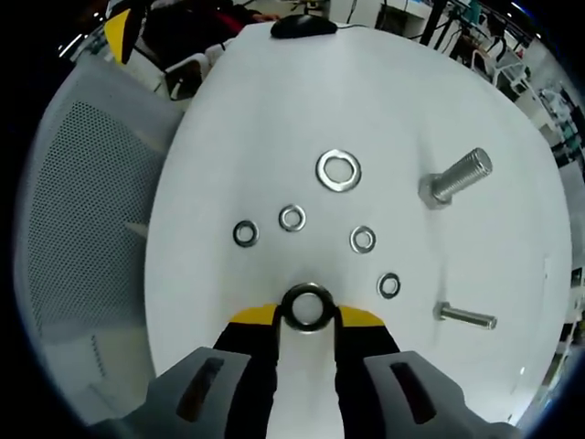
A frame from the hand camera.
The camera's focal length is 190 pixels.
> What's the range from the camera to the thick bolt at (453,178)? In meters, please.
Around 0.102 meters.
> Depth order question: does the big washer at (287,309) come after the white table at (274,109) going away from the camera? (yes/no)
no
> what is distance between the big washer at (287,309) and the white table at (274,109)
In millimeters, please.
About 172 millimeters.
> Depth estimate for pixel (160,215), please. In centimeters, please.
That's 14.2 centimeters.
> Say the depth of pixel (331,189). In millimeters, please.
142 millimeters from the camera.
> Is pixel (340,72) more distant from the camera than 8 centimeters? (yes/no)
yes
